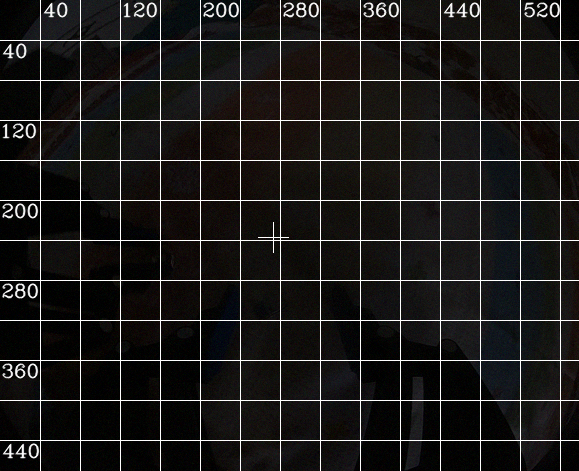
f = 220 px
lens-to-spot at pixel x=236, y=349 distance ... 5 in
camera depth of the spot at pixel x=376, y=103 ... 8 in
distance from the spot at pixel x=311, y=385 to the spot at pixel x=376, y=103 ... 11 in
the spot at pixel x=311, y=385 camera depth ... 4 in
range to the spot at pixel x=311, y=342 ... 5 in
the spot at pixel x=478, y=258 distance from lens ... 5 in
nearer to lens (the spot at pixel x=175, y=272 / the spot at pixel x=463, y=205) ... the spot at pixel x=175, y=272
